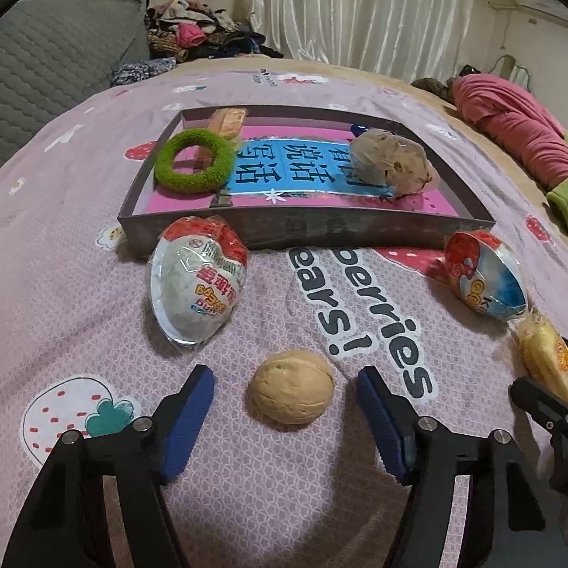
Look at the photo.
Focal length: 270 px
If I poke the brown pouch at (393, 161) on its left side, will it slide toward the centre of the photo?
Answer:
no
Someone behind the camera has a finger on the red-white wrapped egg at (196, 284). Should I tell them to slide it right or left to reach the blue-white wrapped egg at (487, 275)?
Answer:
right
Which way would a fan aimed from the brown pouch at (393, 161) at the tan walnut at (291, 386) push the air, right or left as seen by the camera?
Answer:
left
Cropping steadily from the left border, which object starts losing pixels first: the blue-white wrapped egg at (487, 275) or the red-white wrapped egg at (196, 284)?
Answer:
the red-white wrapped egg
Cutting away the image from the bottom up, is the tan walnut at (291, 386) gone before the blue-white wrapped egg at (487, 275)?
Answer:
yes
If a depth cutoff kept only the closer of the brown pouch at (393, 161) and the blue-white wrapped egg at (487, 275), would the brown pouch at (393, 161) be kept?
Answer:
no
